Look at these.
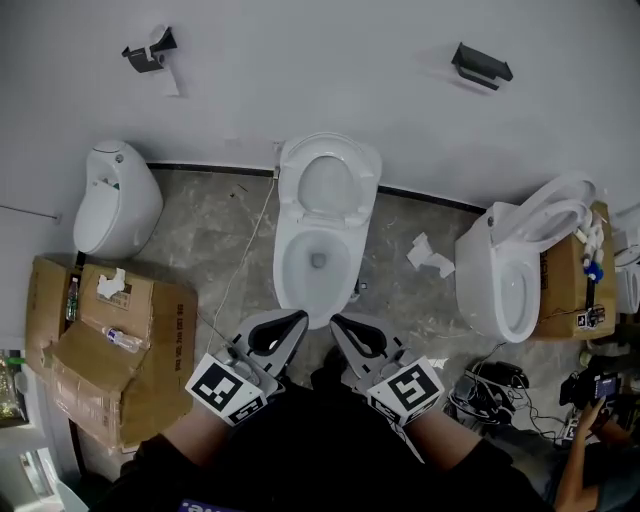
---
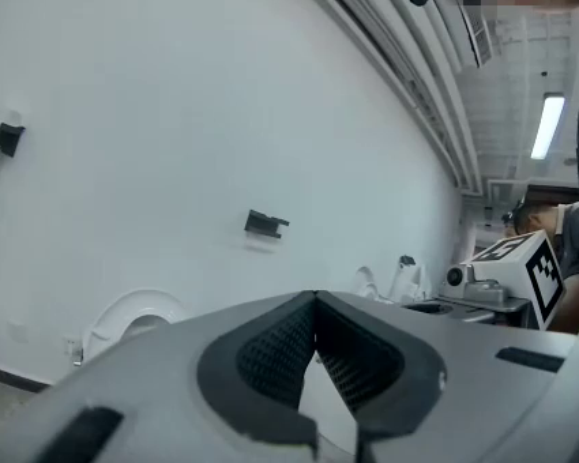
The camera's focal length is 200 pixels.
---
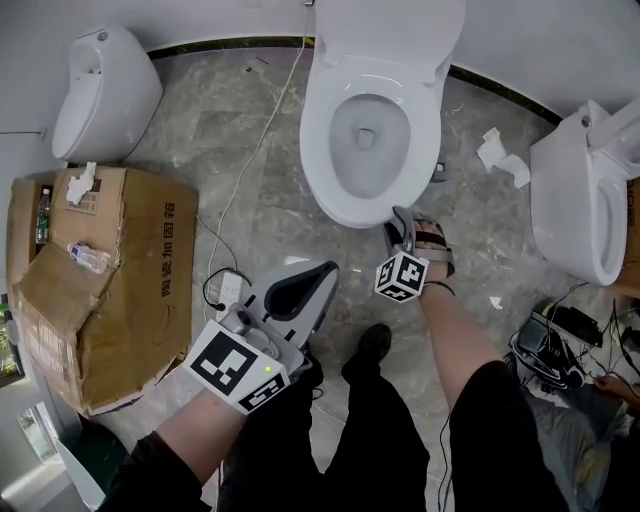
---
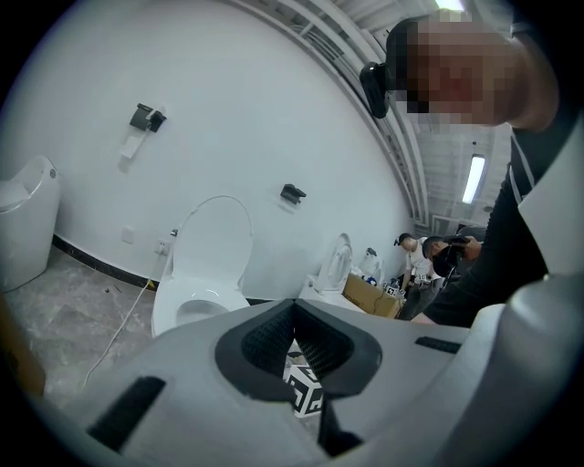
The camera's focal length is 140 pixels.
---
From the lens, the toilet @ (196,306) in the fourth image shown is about 47.1 centimeters away.
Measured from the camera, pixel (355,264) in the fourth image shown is 186.7 centimeters away.
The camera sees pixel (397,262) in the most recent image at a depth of 314.6 centimeters.
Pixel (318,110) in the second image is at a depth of 100.1 centimeters.
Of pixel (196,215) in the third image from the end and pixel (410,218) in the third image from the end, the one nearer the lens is pixel (196,215) in the third image from the end.
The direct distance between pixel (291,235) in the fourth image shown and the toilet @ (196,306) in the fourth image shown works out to 85.7 centimeters.
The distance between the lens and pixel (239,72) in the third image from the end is 72.7 centimeters.
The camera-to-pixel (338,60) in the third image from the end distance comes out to 100.0 centimeters.
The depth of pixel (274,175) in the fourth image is 97.7 centimeters.
